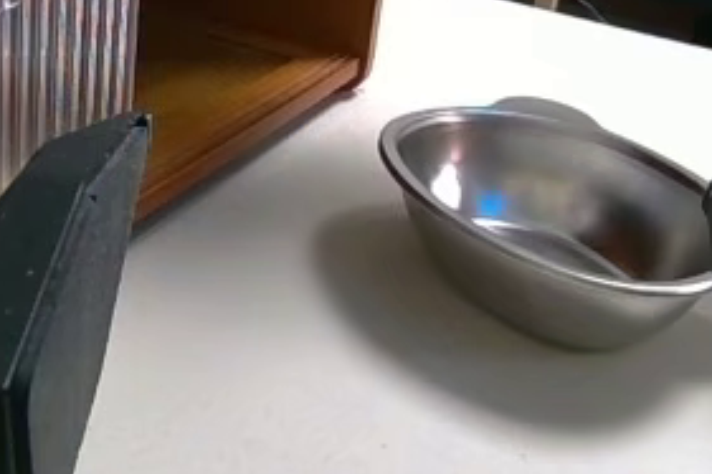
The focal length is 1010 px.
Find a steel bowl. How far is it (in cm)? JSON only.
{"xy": [553, 219], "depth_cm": 40.4}
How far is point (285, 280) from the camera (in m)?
0.355
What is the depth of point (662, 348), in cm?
34.1
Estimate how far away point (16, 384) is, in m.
0.068
